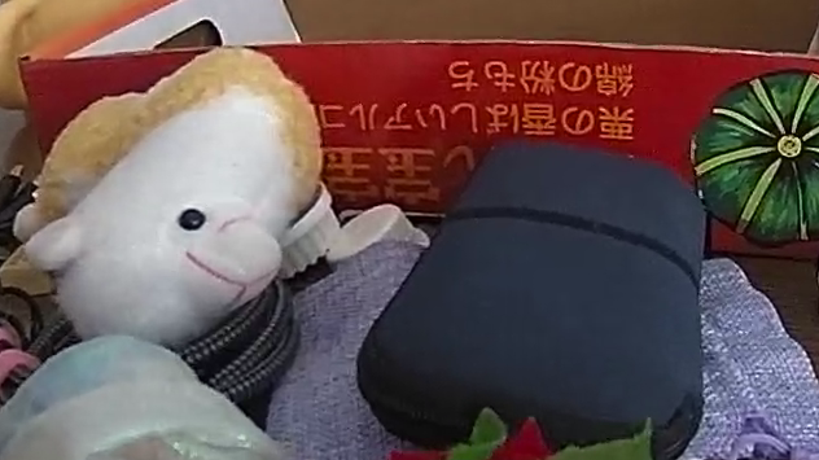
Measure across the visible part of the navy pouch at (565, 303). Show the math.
Real size: about 6.8 cm
Edges: (403, 284), (699, 319)
Size in pixels = sqrt((699 - 403)^2 + (319 - 284)^2) = 298 px
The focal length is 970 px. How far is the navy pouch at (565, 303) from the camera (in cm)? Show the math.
Distance = focal length * real size / size in pixels = 970 * 6.8 / 298 = 22.1 cm
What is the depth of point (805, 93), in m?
0.273
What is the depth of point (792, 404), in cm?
22.6
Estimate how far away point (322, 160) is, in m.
0.334
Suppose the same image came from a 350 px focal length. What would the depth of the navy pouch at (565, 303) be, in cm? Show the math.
Distance = focal length * real size / size in pixels = 350 * 6.8 / 298 = 8.0 cm
